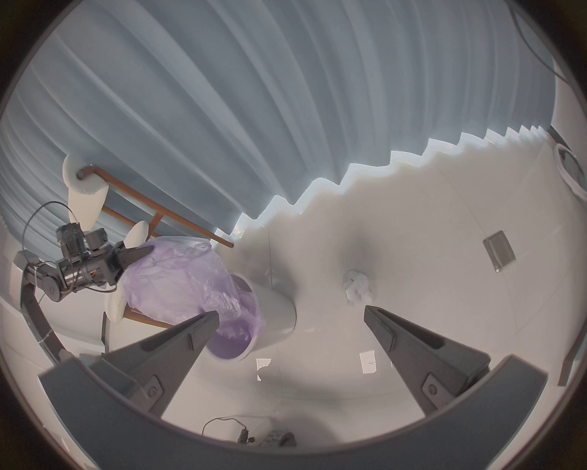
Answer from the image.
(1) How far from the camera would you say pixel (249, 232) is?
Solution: Around 78.5 cm.
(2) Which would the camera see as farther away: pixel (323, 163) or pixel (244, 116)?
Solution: I think pixel (323, 163).
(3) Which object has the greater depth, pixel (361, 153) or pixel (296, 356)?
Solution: That's pixel (361, 153).
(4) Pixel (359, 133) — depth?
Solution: The depth is 47.9 cm.
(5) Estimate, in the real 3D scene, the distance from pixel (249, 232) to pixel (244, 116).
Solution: They're about 52.7 cm apart.
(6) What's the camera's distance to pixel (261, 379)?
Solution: Around 44.4 cm.
